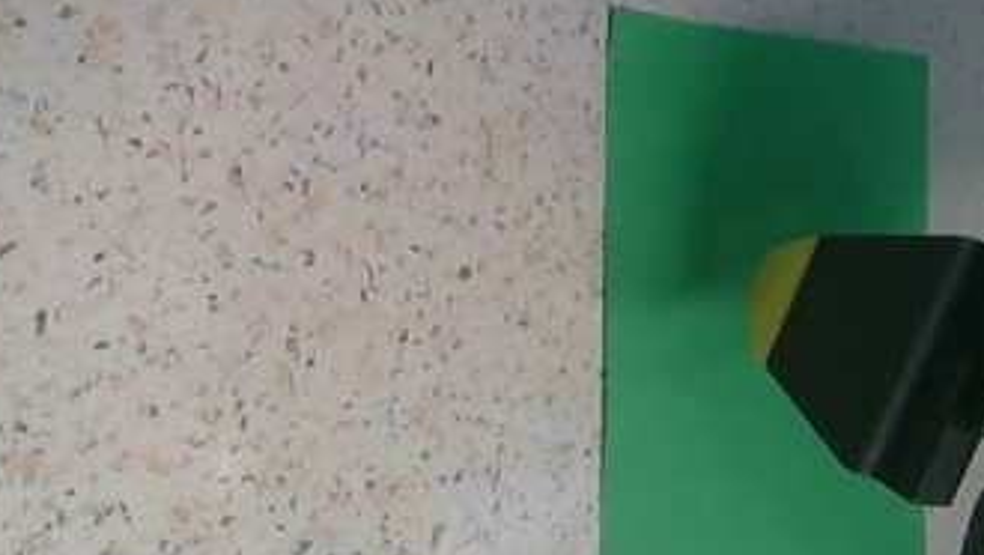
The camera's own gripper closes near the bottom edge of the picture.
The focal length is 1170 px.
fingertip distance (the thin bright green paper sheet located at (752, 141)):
28cm
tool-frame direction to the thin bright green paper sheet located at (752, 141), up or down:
down
